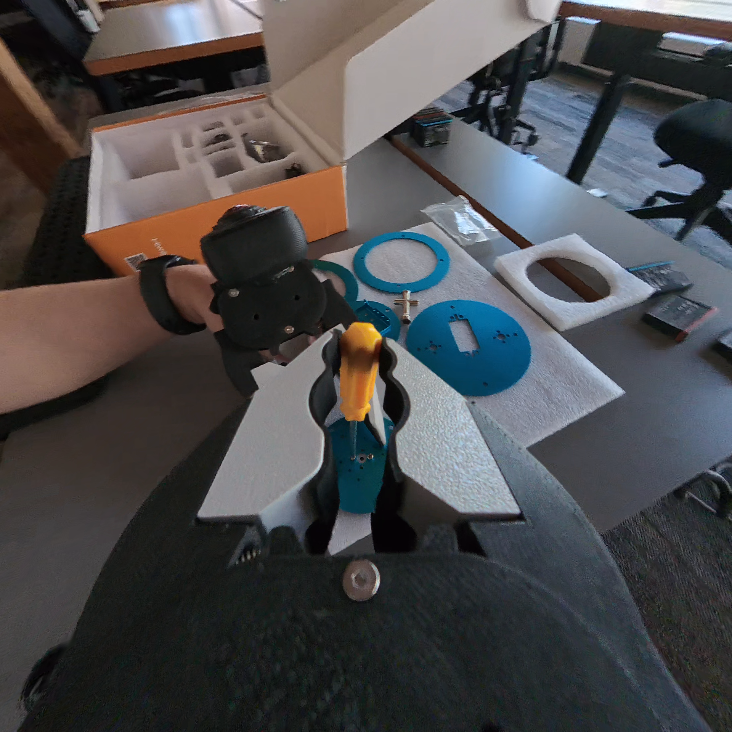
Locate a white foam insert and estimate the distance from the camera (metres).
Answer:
(191,187), 0.431 metres

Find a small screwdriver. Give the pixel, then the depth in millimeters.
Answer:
(358, 376), 143 millimeters

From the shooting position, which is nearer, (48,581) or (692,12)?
(48,581)

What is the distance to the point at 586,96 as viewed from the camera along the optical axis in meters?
2.453

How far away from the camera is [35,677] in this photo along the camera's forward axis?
0.186 metres

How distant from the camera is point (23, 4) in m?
1.036

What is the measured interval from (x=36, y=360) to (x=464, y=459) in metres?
0.340

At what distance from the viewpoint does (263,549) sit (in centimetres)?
6.4

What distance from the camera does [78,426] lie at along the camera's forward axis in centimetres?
28.3

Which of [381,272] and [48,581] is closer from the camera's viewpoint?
[48,581]

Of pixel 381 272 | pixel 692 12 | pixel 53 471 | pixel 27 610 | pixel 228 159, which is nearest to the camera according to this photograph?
pixel 27 610

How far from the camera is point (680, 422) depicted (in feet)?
0.832

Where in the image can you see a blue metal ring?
(400, 259)

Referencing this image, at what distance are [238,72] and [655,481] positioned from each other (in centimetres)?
157.8

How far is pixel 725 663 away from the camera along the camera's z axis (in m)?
0.660

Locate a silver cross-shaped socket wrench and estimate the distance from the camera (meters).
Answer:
[406,303], 0.332 meters

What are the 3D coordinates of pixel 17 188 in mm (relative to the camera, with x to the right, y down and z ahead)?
(-2586, -1315, 2281)

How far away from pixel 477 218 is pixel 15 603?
0.567m

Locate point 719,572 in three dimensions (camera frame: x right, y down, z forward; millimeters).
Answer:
(860, 503, 746)

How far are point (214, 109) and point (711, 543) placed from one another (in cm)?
146.5

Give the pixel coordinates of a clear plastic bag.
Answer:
(459, 220)

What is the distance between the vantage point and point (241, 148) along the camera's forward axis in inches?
17.45

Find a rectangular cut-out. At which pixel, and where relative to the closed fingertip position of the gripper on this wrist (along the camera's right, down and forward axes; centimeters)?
[467,348], offset (10.3, -0.4, 15.2)
